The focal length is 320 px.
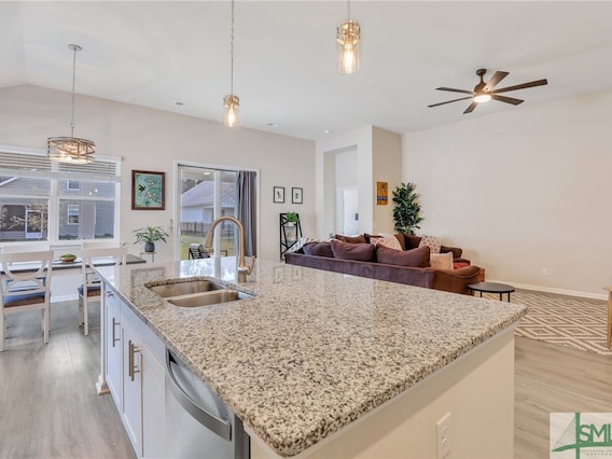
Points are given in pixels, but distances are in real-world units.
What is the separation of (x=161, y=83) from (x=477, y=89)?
4214 millimetres

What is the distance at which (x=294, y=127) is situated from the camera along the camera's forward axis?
654 cm

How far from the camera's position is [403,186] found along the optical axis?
687cm

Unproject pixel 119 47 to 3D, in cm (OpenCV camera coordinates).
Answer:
(-206, -201, 358)

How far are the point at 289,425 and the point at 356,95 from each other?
16.5ft

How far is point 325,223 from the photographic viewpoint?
747cm

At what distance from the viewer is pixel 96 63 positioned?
154 inches

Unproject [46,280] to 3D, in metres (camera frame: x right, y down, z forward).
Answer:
(-2.56, 0.51, 3.23)

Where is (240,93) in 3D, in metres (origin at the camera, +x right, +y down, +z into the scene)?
(-0.97, -2.05, 4.83)

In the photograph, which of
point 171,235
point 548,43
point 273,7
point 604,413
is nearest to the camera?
point 604,413

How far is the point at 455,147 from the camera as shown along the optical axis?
20.2 feet

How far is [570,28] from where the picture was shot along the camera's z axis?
313 cm

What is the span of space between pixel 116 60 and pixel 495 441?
487 cm

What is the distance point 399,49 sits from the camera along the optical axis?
3.55 meters

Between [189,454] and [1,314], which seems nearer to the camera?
[189,454]

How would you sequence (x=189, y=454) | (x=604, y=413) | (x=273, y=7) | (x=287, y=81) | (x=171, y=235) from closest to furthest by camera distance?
(x=189, y=454) → (x=604, y=413) → (x=273, y=7) → (x=287, y=81) → (x=171, y=235)

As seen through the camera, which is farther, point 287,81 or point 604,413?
point 287,81

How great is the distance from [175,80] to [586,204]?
20.5 feet

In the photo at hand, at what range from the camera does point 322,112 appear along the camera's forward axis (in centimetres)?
564

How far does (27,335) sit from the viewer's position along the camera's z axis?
337 cm

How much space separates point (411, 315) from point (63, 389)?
2.58m

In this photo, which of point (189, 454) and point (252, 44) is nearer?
point (189, 454)

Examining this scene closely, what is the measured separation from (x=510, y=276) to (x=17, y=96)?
8.04 m
